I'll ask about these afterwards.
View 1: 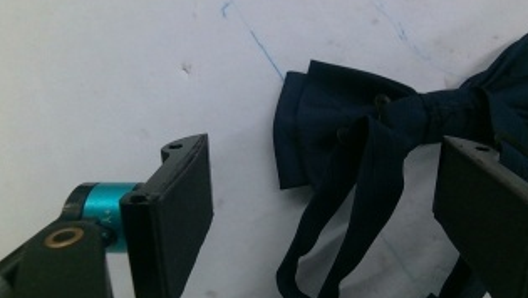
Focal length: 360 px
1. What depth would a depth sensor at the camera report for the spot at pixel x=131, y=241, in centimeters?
7.0 cm
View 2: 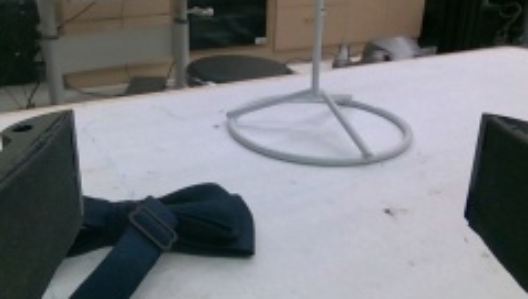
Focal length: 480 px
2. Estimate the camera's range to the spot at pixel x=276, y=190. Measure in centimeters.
27.6 cm
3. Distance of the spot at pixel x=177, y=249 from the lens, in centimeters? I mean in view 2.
21.9 cm
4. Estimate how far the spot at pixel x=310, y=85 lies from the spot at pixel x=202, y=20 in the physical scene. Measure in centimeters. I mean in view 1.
5.9 cm
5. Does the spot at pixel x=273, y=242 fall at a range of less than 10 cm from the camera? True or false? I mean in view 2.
false
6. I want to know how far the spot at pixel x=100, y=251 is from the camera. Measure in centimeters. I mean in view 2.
21.5 cm
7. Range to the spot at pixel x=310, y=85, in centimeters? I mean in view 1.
13.5 cm
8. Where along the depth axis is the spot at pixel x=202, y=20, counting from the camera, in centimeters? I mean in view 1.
15.8 cm
